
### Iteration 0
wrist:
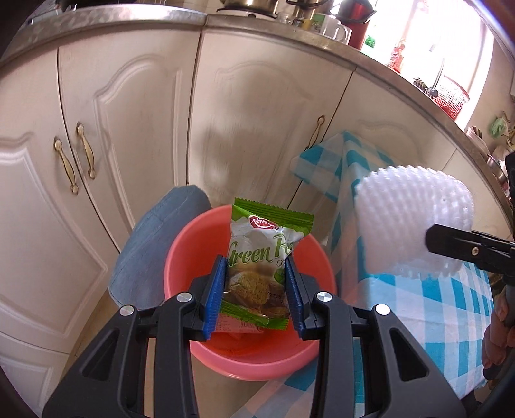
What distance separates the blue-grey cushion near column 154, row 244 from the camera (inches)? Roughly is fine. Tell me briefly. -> Depth: 10 inches.
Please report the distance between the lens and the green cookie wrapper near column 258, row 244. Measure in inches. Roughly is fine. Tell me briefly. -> The green cookie wrapper near column 258, row 244 sits about 5 inches away.
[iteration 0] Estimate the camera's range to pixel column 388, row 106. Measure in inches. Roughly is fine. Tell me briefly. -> It's roughly 15 inches from the lens.

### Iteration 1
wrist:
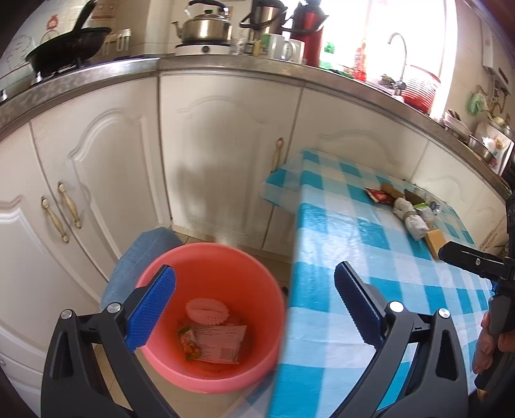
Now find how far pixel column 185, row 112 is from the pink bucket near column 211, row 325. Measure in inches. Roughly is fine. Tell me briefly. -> It comes to 23 inches.
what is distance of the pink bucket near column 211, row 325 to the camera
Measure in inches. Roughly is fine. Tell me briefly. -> Roughly 15 inches.

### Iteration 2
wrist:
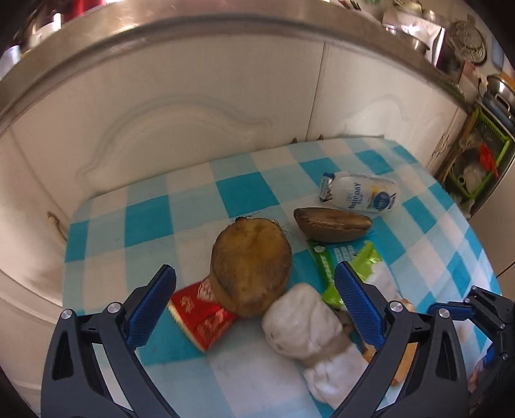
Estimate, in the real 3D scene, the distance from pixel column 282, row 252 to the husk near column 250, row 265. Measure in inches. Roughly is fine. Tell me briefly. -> Roughly 1 inch in a straight line.
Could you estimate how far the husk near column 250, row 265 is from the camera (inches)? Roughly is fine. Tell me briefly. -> It's roughly 5 inches from the lens.

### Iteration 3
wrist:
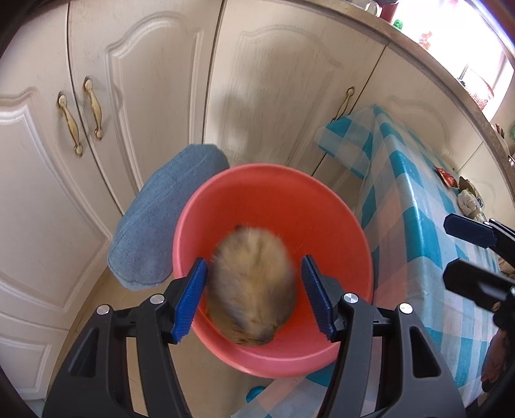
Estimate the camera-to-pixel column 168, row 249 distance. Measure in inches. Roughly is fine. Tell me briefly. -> Looks like 9 inches.
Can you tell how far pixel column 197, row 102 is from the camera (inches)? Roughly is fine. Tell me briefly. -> Roughly 21 inches from the viewpoint.
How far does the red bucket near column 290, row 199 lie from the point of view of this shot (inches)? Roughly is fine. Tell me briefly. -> 10 inches.
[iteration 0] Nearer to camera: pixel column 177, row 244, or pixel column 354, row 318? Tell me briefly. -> Pixel column 354, row 318 is closer.
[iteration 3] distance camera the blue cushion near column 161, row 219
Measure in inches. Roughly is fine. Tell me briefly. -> It's roughly 9 inches from the lens.
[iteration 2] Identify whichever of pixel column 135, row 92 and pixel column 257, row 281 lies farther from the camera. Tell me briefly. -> I'd go with pixel column 135, row 92.
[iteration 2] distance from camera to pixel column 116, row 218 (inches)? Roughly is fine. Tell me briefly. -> Roughly 7 inches from the viewpoint.
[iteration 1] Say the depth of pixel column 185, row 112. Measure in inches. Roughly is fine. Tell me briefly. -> Estimated at 20 inches.
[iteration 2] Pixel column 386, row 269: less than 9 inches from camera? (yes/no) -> yes
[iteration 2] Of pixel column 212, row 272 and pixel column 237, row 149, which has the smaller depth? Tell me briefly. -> Pixel column 212, row 272 is nearer the lens.
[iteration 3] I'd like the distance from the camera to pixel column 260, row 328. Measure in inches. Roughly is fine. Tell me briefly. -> I'd say 3 inches.
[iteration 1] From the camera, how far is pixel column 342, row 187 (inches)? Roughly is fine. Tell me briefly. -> It's about 14 inches away.
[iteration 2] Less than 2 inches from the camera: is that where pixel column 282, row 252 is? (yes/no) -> no
